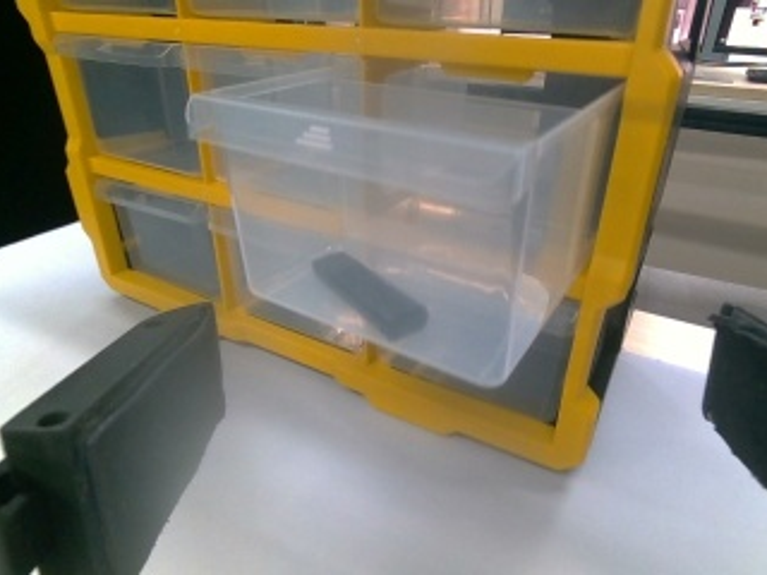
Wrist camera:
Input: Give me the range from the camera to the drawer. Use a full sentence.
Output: The drawer appears at a camera distance of 17.5 cm.
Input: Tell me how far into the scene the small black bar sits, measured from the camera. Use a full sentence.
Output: The small black bar is at a depth of 18.7 cm.
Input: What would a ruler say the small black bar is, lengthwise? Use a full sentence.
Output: Based on the photo, the length of the small black bar is estimated at 4.6 cm.
